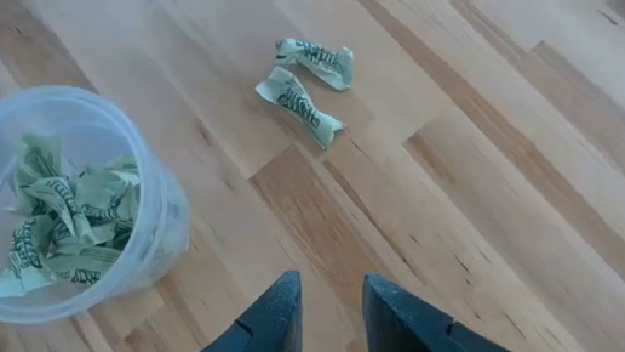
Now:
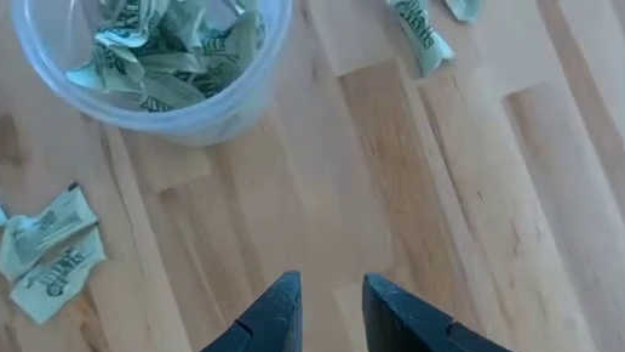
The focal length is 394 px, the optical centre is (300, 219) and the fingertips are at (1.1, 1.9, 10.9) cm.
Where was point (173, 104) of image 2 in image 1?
[99, 270]
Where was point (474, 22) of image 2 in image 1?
[352, 87]
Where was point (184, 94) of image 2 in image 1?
[105, 257]
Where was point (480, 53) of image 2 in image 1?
[371, 111]
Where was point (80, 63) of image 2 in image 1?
[0, 272]
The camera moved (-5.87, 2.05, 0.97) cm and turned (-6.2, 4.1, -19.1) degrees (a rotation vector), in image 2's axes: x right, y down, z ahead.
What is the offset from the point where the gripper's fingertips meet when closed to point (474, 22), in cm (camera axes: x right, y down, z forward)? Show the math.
In image 1: (352, 87)
Lens distortion: small
Corrected for the turn = (352, 87) rotated by (6.2, -4.1, 19.1) degrees = (374, 61)
Shift in x = 374 - 474 = -100 px
Pixels from centre = 374 - 300 = 74 px
Depth = (focal length * move right - pixels from centre * move ahead) / shift = (394 * (-5.87) - 74 * 0.97) / (-100) = (-2312.78 - 71.78) / (-100) = -2384.56 / (-100) = 23.8 cm
Right of the camera = (x - centre x) * depth / focal length = (474 - 300) * 23.8 / 394 = 10.5 cm
Down from the camera = (y - centre y) * depth / focal length = (22 - 219) * 23.8 / 394 = -11.9 cm
From the fingertips = (right, down, depth) - fingertips = (10.5, -11.9, 23.8) - (1.1, 1.9, 10.9) = (9.4, -13.8, 12.9) cm
Between the fingers? no
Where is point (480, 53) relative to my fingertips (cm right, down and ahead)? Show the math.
In image 1: (371, 111)
Lens distortion: small
Corrected for the turn = (371, 111) rotated by (6.2, -4.1, 19.1) degrees = (384, 92)
Shift in x = 384 - 480 = -96 px
Pixels from centre = 384 - 300 = 84 px
Depth = (focal length * move right - pixels from centre * move ahead) / shift = (394 * (-5.87) - 84 * 0.97) / (-96) = (-2312.78 - 81.48) / (-96) = -2394.26 / (-96) = 24.9 cm
Right of the camera ≈ 11.5 cm
Down from the camera ≈ -10.6 cm
From the fingertips = (right, down, depth) - fingertips = (11.5, -10.6, 24.9) - (1.1, 1.9, 10.9) = (10.4, -12.5, 14.0) cm
Between the fingers? no
